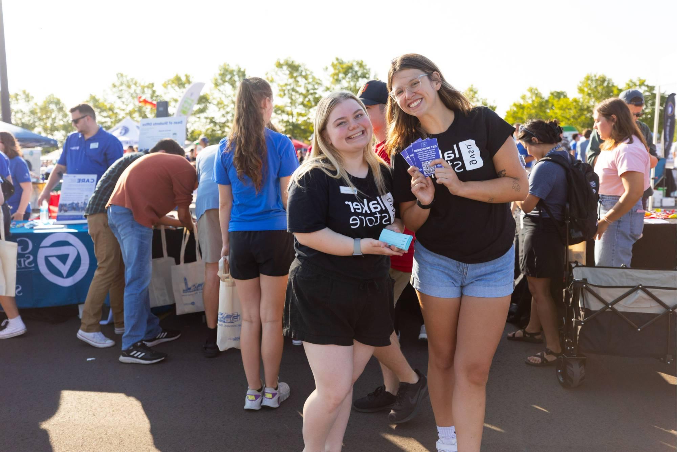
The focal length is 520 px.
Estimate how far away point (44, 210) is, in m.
6.453
